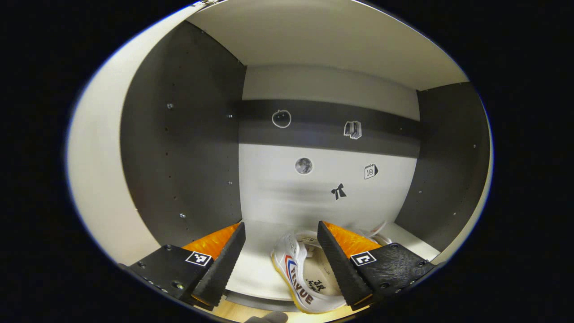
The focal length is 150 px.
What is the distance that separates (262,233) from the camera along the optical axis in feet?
1.048

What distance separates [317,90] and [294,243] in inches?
13.27

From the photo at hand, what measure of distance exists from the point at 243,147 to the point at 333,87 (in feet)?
0.870

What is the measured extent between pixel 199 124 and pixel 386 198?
1.540ft

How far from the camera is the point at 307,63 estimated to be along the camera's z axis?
0.264 m

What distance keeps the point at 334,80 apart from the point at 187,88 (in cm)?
30.2

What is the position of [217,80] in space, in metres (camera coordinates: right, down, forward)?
(-0.121, -0.165, 0.189)

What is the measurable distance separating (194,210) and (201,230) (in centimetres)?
4.8

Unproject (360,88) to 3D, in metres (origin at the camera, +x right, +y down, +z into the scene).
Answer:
(0.179, -0.205, 0.268)

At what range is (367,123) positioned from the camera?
0.285 m

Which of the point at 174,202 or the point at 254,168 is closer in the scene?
the point at 174,202

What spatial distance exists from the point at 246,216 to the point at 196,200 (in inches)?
8.37

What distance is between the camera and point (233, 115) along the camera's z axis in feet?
0.921

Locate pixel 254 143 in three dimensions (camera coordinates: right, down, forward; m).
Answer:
(-0.071, -0.051, 0.316)

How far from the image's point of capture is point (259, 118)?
303mm

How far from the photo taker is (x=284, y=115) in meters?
0.298

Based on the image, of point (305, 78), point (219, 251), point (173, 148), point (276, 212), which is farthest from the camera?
point (276, 212)

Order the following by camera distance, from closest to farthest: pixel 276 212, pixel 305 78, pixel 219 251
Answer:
pixel 219 251 < pixel 305 78 < pixel 276 212

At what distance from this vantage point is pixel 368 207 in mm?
327

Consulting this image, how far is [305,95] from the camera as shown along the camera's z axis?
28.5 cm

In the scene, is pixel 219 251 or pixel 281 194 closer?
pixel 219 251

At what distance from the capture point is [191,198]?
171 millimetres

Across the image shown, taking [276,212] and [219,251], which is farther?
[276,212]
